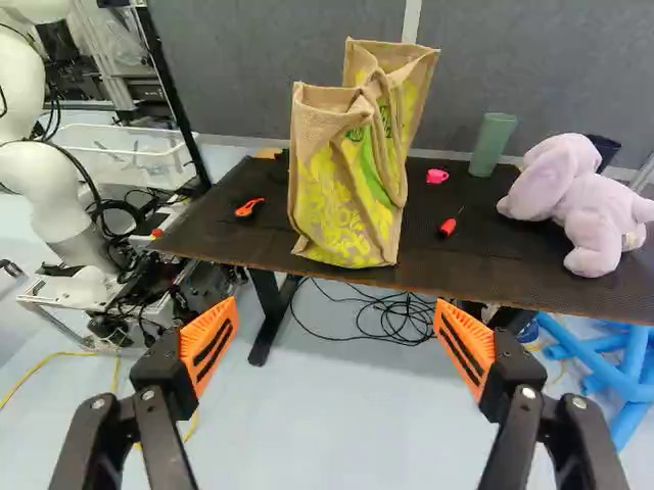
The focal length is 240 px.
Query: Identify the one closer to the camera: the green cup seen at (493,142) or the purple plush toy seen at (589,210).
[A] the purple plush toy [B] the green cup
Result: [A] the purple plush toy
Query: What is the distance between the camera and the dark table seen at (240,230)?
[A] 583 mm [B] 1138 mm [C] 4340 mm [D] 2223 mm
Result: [A] 583 mm
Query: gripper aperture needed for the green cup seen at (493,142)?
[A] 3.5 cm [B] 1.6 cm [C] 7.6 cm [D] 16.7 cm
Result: [C] 7.6 cm
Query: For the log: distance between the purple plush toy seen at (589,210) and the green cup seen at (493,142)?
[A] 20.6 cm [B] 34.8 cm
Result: [B] 34.8 cm
